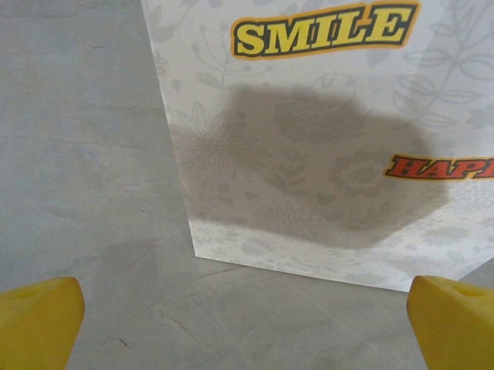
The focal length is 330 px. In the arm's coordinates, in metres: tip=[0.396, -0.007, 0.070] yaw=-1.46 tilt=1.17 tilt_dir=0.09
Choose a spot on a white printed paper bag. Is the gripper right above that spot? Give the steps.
White printed paper bag: at (312, 139)
Where the gripper would land: (239, 342)
Error right in the picture ≈ 0.015 m
Error up in the picture ≈ 0.024 m
Picture right, in the arm's axes = (cos(yaw), sin(yaw)) = (cos(-1.46), sin(-1.46)) = (0.111, -0.994)
Picture up, in the arm's axes = (-sin(yaw), cos(yaw)) = (0.994, 0.111)
Move = error right × picture right + error up × picture up = 0.015 × (0.111, -0.994) + 0.024 × (0.994, 0.111) = (0.026, -0.012) m
Goal = tip + move = (0.396, -0.007) + (0.026, -0.012) = (0.422, -0.019) m
Distance to move = √(0.026² + (-0.012)²) = 0.029 m
Lined up (within 0.02 m)? 0.029 ≥ 0.02, so no
